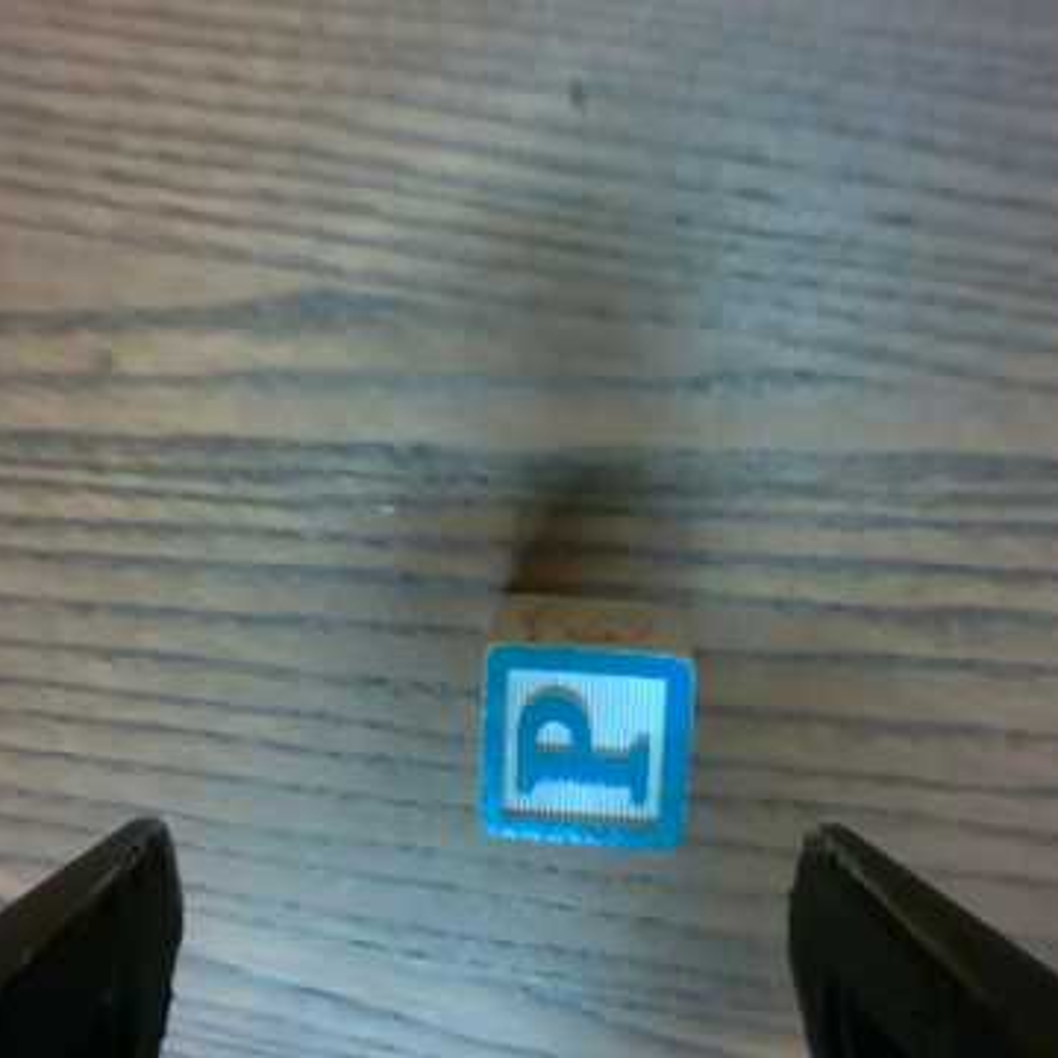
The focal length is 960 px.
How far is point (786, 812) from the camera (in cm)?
16.4
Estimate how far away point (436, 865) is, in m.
0.173
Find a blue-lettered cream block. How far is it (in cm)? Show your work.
Position in the image: (589, 686)
Opposite edges: (487, 715), (692, 730)
Size in the image = sqrt((692 - 487)^2 + (730 - 715)^2) = 206 px
True size: about 2.8 cm
Distance from the camera = focal length * true size / size in the image = 960 * 2.8 / 206 = 13.0 cm
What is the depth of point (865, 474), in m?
0.153
